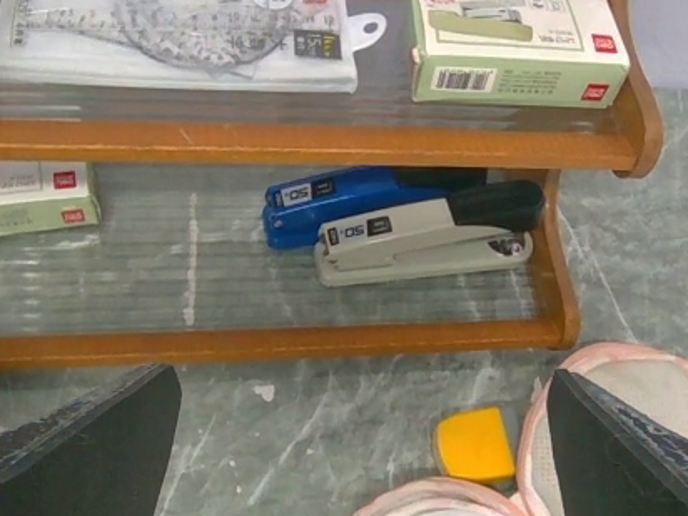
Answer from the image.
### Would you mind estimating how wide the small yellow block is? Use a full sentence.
The true width of the small yellow block is 4.3 cm.

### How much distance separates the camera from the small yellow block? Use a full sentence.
From the lens, the small yellow block is about 43.1 cm away.

